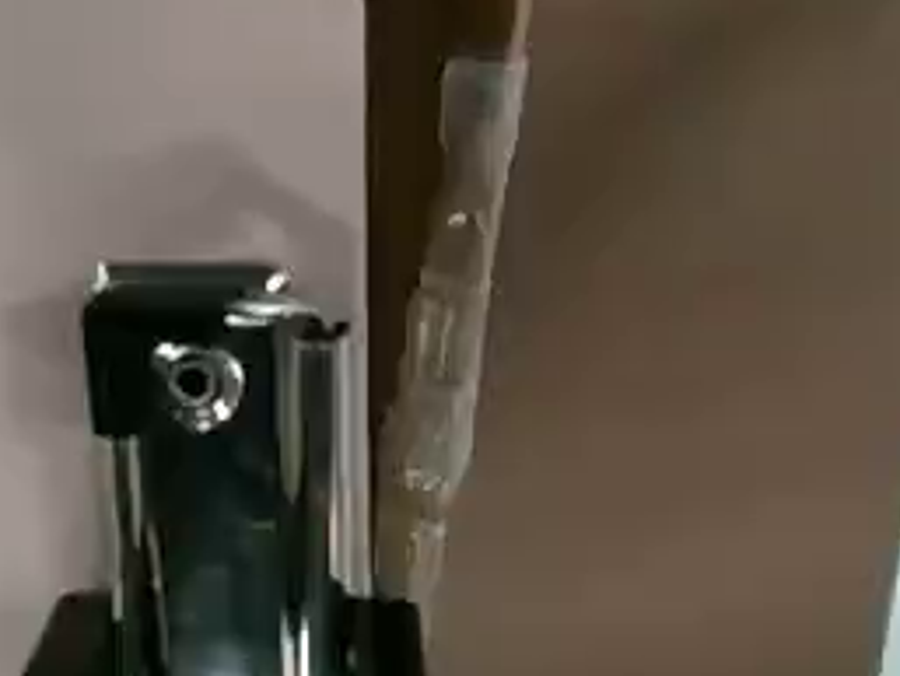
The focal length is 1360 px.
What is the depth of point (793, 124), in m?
0.53
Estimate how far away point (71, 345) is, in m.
0.14
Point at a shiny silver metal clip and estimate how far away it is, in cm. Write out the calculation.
Position in the image: (218, 376)
Opposite edges: (122, 655), (338, 639)
Span in pixels = √((338 − 122)² + (655 − 639)²) = 217 px
Physical span ≈ 2.3 cm
Distance = focal length × physical span ÷ span in pixels = 1360 × 2.3 ÷ 217 = 14.4 cm
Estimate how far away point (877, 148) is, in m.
0.55
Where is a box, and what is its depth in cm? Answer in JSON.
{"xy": [670, 534], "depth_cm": 62.2}
